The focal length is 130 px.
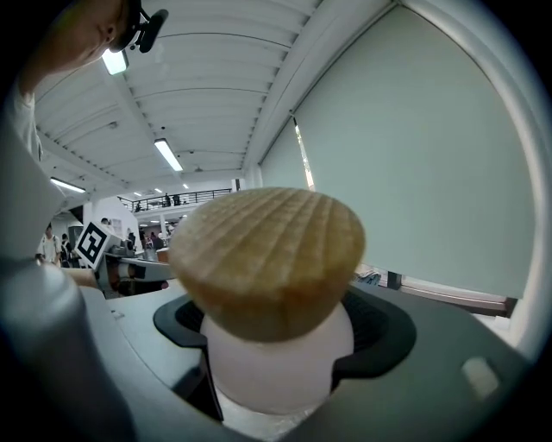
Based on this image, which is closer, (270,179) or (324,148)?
(324,148)

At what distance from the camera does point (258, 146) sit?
8.150 ft

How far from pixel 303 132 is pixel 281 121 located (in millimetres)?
583

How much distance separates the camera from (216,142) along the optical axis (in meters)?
2.411

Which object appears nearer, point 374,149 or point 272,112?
point 374,149

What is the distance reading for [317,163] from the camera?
134.8 centimetres

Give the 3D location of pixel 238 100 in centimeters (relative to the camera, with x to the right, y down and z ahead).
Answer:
(-57.8, -172.3, 149.0)

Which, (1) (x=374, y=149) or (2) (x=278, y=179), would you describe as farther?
(2) (x=278, y=179)

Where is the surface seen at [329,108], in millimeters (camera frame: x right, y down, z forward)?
(511, -1070, 1003)

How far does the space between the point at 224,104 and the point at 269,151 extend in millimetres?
1213

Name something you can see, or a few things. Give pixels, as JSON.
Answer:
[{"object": "round tan lid", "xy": [267, 255]}, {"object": "container", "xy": [279, 350]}]

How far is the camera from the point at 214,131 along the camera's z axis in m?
2.048

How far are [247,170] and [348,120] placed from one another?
3158 millimetres

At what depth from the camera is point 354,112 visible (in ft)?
2.608

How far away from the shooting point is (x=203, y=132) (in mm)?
1974

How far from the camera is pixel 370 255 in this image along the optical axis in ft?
3.041

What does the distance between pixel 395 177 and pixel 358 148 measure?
15.09 inches

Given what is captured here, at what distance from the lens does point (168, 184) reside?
3.181 metres
